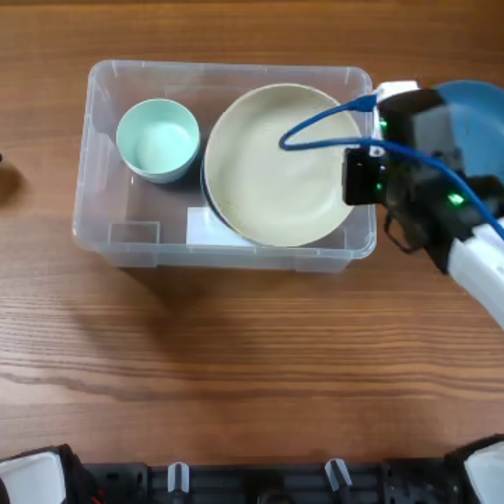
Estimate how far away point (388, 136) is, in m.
0.598
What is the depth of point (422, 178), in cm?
58.2
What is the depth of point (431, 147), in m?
0.573
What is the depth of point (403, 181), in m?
0.622
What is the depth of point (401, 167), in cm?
60.3
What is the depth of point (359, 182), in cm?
70.8
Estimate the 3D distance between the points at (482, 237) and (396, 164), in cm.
12.3
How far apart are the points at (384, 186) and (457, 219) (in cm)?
13.7
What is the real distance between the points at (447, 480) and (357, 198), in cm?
32.8
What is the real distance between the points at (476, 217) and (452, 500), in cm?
35.5
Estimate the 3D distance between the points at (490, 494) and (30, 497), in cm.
45.2
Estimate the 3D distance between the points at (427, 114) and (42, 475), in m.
0.508
